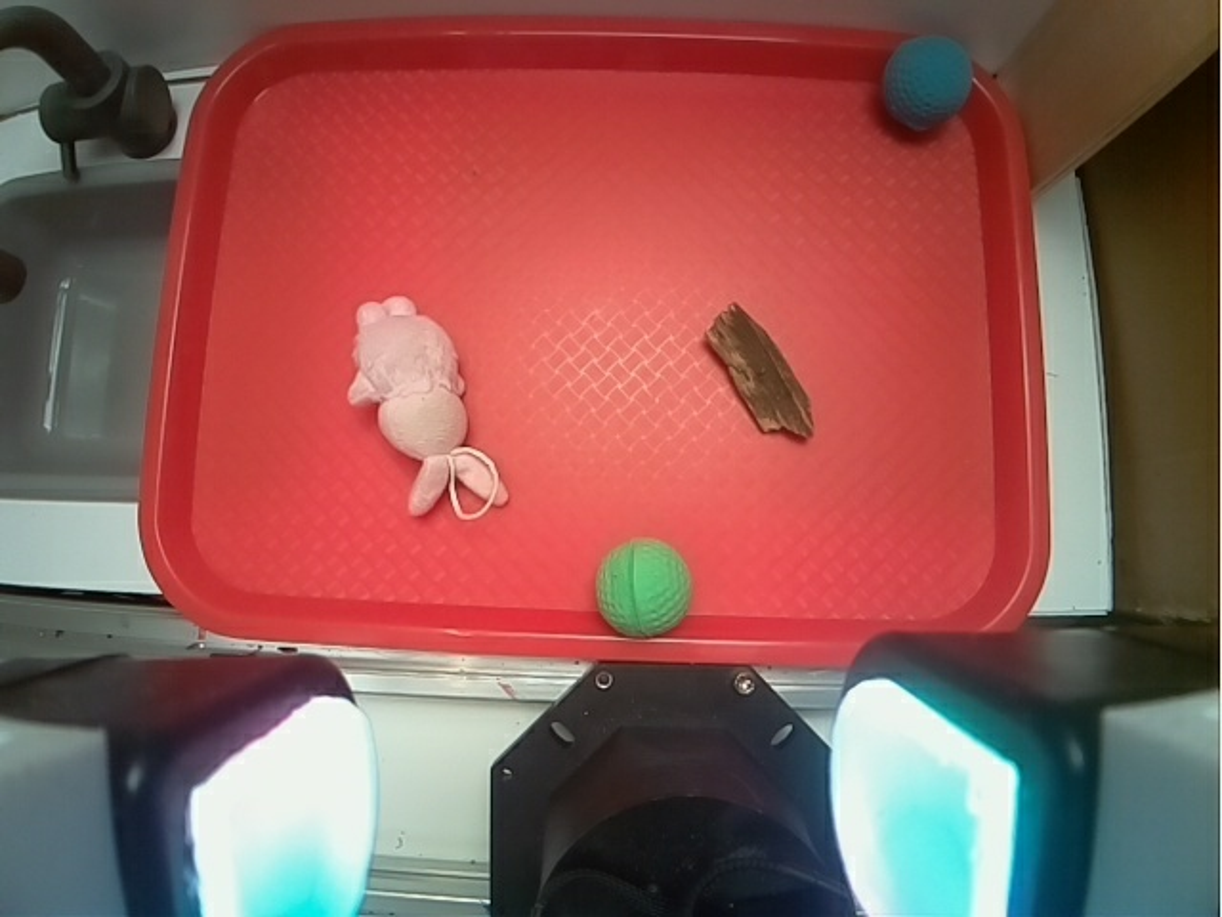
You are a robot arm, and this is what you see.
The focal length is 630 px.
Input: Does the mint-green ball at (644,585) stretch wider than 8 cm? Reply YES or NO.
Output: NO
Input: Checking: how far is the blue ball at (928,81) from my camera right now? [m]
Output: 0.30 m
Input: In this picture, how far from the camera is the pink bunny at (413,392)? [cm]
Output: 30 cm
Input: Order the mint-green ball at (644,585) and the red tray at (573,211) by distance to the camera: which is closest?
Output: the mint-green ball
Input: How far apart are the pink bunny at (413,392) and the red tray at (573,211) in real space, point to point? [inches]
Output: 5 in
